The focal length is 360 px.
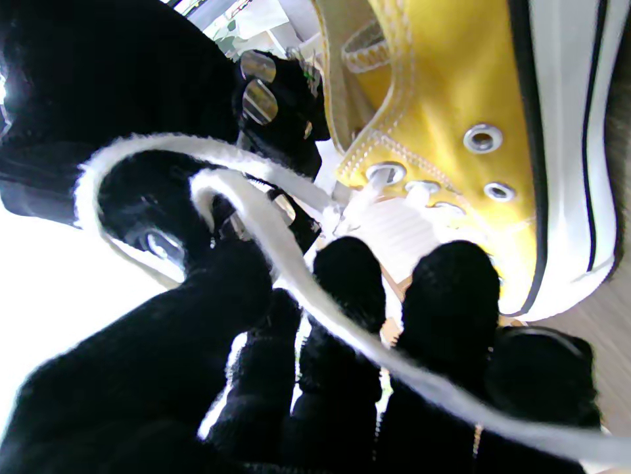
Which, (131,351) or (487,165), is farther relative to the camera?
(487,165)

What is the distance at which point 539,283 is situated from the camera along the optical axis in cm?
13.0

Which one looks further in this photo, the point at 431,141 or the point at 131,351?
the point at 431,141

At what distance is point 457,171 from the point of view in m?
0.099

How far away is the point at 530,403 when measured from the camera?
6.5cm

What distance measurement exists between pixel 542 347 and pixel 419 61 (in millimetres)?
65

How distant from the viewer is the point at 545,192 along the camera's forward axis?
0.327 ft

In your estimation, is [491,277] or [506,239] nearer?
[491,277]

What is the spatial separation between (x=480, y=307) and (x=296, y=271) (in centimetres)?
4.2

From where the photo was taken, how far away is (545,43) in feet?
0.235

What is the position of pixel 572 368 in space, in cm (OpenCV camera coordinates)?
(5.0, 2.6, 6.6)

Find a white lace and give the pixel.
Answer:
[268,231]

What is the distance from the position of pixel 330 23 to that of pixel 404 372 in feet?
0.295

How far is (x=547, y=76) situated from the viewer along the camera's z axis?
3.01 inches

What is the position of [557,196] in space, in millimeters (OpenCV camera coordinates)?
(72, -12, 103)

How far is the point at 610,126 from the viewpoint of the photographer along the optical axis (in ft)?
0.331

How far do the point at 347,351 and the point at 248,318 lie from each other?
28mm

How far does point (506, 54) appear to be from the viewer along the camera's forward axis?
0.073m
